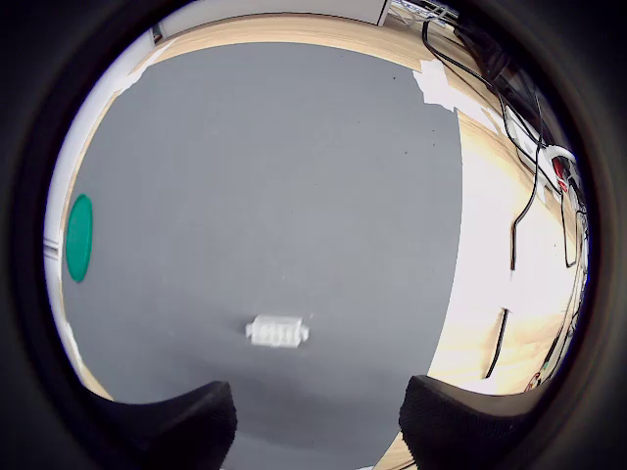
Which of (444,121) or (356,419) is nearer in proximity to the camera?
(356,419)

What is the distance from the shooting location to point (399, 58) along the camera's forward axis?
181mm

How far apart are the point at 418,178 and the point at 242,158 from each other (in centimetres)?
11.1

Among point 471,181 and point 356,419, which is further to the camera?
point 471,181

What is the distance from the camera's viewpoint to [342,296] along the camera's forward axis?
150mm

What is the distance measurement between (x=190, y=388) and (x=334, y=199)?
6.12 inches

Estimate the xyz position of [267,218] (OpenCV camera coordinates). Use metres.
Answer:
(-0.027, -0.013, 0.154)

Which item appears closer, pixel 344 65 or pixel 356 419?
pixel 356 419

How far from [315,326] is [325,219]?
0.194ft

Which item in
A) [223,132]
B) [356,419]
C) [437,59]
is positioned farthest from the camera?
[437,59]

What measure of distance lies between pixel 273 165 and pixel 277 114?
40 millimetres

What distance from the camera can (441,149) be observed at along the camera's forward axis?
16.7 cm

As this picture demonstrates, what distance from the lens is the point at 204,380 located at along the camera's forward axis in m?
0.138

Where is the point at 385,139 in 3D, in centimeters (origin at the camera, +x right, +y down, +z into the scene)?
(4.5, -6.7, 16.5)

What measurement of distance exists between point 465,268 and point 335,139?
118 millimetres

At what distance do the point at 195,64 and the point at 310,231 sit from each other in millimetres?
204

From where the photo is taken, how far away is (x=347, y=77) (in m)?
0.172

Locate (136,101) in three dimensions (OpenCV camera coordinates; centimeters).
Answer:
(-18.7, -14.7, 16.5)

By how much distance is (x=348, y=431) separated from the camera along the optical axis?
0.136 meters

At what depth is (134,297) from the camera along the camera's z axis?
0.467 feet

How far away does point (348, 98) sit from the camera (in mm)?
169

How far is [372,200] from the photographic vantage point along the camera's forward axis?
158mm

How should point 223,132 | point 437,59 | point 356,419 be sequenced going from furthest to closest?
point 437,59
point 223,132
point 356,419
